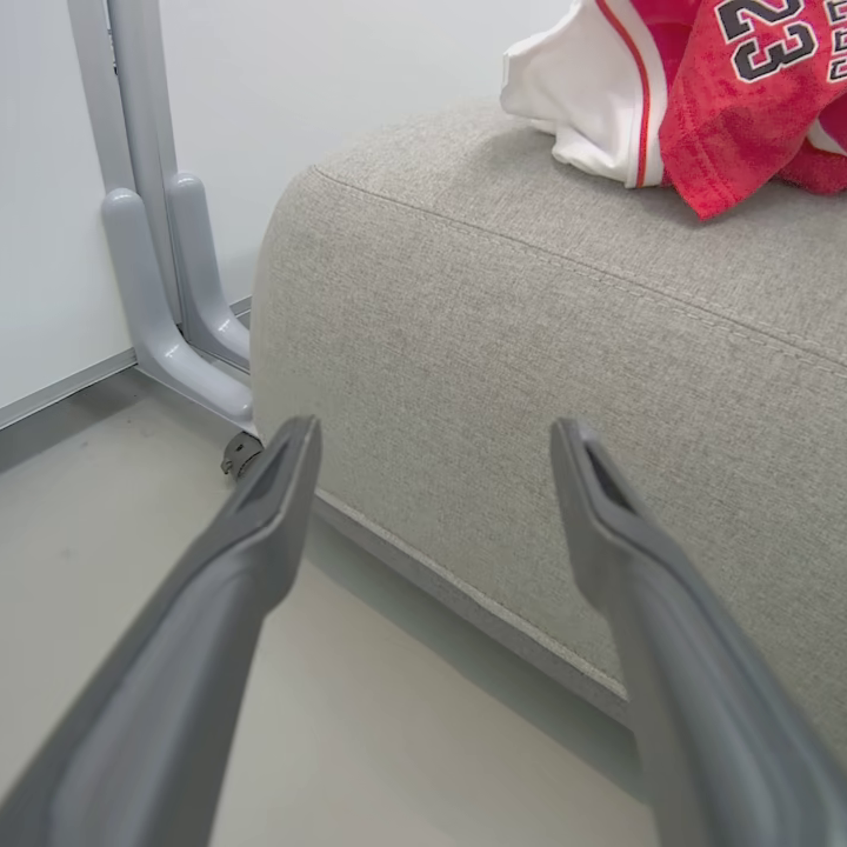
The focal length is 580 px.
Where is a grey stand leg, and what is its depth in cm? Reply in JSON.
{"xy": [168, 360], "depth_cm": 57.7}
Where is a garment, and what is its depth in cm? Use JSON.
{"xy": [702, 95], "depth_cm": 24.5}
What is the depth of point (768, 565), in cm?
23.6
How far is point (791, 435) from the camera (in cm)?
22.4
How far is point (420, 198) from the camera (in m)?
0.307
